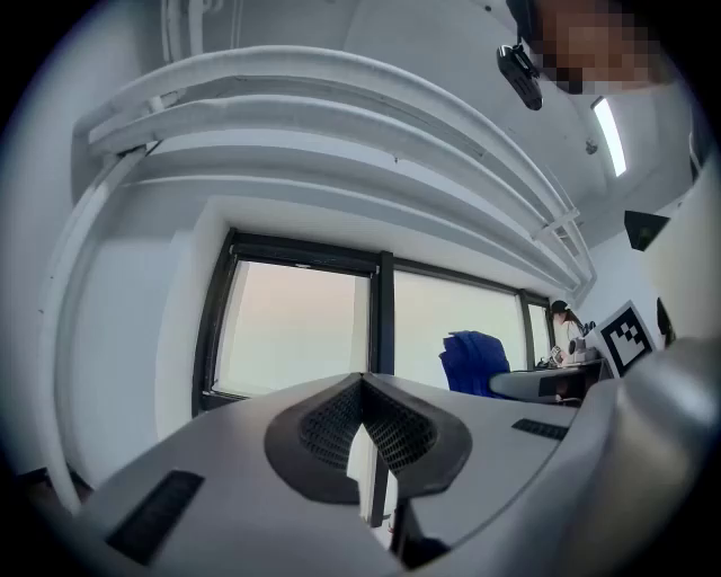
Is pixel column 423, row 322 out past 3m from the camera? Nope
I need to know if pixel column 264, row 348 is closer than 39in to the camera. Yep
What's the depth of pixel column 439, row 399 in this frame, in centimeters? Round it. 6
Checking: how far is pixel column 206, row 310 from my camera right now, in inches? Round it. 25
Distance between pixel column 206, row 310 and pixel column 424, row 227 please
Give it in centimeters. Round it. 116
